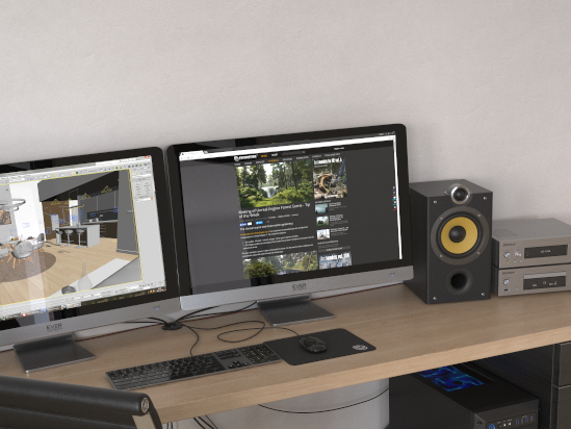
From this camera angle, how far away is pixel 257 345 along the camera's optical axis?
8.00 feet

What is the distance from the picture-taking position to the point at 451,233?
2768 mm

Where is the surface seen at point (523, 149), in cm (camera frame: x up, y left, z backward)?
(21, -78, -313)

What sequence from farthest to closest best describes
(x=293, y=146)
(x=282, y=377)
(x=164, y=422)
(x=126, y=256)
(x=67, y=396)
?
(x=293, y=146)
(x=126, y=256)
(x=282, y=377)
(x=164, y=422)
(x=67, y=396)

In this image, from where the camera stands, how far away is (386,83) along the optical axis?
2.87 m

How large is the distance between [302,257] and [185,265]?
0.34 m

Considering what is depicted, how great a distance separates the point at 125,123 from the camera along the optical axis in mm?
2549

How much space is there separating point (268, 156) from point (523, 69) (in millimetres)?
977

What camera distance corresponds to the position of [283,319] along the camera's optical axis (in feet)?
8.77

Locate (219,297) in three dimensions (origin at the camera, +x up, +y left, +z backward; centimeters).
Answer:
(-23, 19, -259)

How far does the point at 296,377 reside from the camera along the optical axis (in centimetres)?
225

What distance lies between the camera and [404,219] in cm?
276

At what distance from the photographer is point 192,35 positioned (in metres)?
2.59

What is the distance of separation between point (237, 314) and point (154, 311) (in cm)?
32

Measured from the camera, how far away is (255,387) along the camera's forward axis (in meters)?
2.19

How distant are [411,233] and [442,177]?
1.06ft

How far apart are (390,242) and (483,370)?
50cm

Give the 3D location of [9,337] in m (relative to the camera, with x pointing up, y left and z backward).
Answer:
(-0.32, 0.71, -2.32)

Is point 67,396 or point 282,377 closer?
point 67,396

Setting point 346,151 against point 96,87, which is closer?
point 96,87

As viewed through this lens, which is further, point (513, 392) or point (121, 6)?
point (513, 392)

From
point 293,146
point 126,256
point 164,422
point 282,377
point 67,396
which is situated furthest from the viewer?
point 293,146

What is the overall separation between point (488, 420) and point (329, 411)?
614mm
